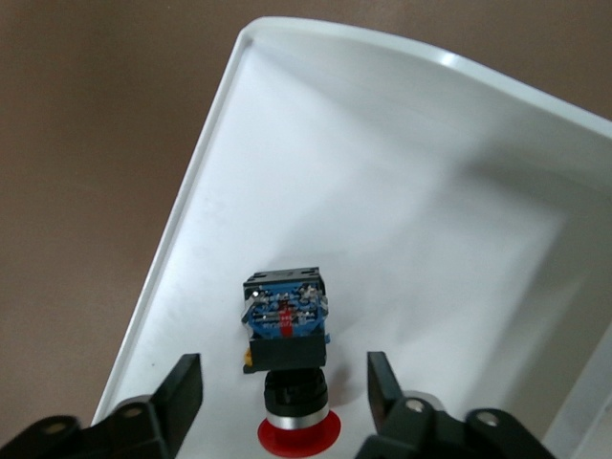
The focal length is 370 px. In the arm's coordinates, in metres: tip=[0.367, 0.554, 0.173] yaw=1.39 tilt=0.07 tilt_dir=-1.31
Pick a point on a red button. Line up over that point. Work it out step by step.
Red button: at (289, 374)
Going straight down, the gripper lands at: (289, 341)
Error right in the image: about -0.001 m
Error up in the image: about -0.021 m
Image right, in the arm's axes = (cos(yaw), sin(yaw)) = (cos(1.39), sin(1.39)) = (0.180, 0.984)
Image up, in the arm's axes = (-sin(yaw), cos(yaw)) = (-0.984, 0.180)
Move = error right * image right + error up * image up = -0.001 * (0.180, 0.984) + (-0.021) * (-0.984, 0.180) = (0.020, -0.005) m
New position = tip + move = (0.367, 0.554) + (0.020, -0.005) = (0.387, 0.549) m
Distance to move = sqrt(0.020^2 + (-0.005)^2) = 0.021 m
Lined up already (within 0.02 m)? 0.021 >= 0.02, so no
